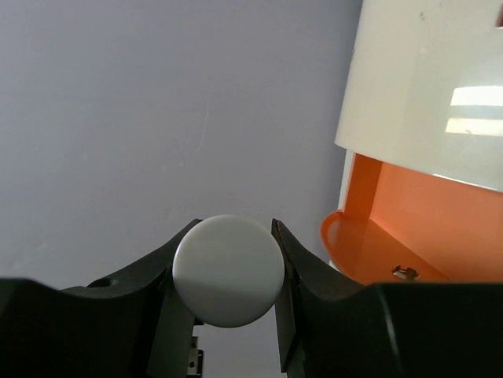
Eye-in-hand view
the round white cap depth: 8.3 cm
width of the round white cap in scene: 3.0 cm
